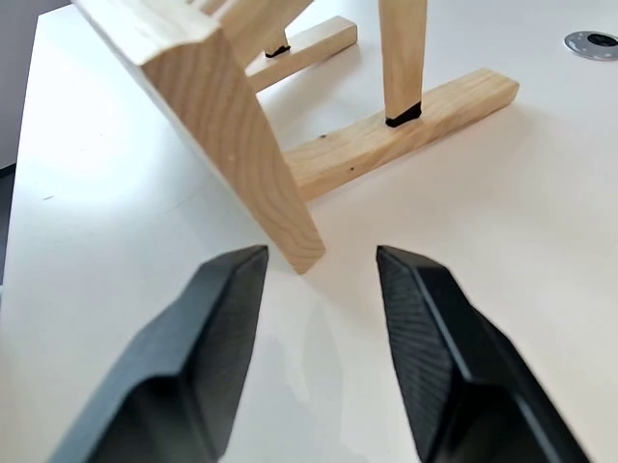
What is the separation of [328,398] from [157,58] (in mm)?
146

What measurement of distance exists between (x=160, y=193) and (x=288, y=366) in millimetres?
177

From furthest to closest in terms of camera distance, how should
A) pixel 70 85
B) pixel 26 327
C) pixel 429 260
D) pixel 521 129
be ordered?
pixel 70 85 > pixel 521 129 > pixel 26 327 > pixel 429 260

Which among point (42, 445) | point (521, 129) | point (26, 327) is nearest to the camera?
point (42, 445)

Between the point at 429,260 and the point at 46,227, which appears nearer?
the point at 429,260

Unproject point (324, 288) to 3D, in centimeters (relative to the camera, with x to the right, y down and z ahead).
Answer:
(0.6, 2.6, 17.4)

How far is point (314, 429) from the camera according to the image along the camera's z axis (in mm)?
136

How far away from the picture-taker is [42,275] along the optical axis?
0.208 meters

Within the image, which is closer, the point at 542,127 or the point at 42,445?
the point at 42,445

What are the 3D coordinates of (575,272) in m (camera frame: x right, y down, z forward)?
(0.143, 0.015, 0.160)

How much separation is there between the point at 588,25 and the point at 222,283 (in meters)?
0.468

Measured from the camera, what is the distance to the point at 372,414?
136 mm

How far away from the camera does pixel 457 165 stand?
8.44 inches

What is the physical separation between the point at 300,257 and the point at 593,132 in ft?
0.785

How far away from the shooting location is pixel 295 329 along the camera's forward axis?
0.535ft

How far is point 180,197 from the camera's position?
0.235 m

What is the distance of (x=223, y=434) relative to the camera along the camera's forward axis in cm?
7.0

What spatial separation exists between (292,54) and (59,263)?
0.275 metres

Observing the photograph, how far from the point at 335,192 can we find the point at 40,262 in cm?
22.4

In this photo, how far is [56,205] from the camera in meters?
0.248

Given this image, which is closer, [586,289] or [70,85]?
[586,289]

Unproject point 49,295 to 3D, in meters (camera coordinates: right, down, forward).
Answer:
(-0.179, 0.035, 0.198)

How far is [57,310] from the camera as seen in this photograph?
190 millimetres
